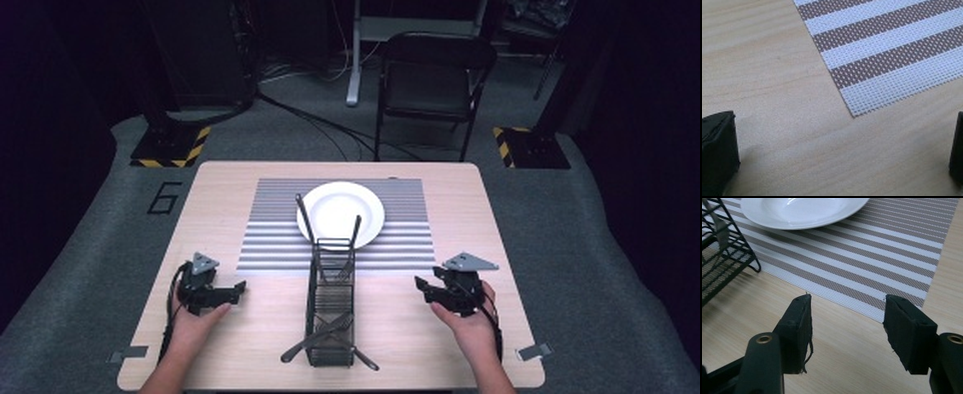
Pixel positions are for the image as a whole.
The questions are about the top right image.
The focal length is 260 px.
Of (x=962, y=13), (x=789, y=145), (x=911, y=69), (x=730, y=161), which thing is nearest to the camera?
(x=730, y=161)

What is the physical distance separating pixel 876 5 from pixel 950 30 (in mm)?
41

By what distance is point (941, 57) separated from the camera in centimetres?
13.0

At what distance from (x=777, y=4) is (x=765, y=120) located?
70 mm

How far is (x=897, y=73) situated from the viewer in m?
0.124

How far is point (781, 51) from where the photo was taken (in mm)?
129

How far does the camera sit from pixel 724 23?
0.137 m

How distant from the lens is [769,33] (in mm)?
134

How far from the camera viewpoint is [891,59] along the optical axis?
0.128 metres

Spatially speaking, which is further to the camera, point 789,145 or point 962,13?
point 962,13

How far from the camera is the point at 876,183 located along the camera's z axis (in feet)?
0.323

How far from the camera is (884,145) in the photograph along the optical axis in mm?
106

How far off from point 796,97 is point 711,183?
0.181 ft

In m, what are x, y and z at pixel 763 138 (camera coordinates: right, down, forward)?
(-0.029, 0.017, 0.106)

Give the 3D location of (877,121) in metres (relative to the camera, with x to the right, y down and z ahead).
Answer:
(0.019, 0.010, 0.111)

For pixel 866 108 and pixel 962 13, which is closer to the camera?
pixel 866 108

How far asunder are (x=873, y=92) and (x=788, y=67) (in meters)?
0.041
